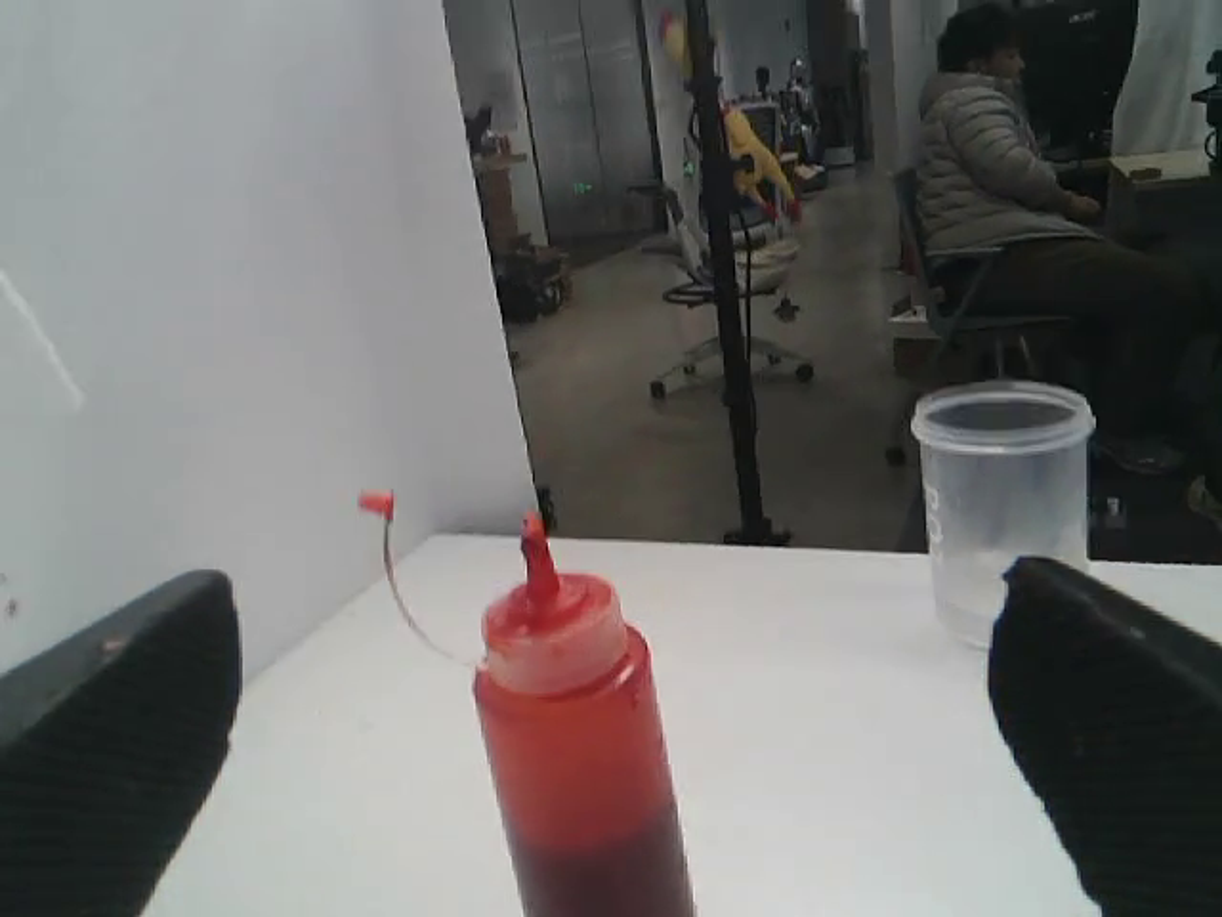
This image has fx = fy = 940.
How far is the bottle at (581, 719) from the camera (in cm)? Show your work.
True span: about 6.6 cm
Opposite edges: (484, 737), (657, 706)
Apparent span = sqrt((657 - 484)^2 + (737 - 706)^2) = 176 px
Depth = focal length * true span / apparent span = 940 * 6.6 / 176 = 35.2 cm
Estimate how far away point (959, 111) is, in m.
2.54
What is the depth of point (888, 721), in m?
0.54
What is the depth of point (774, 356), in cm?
410.1
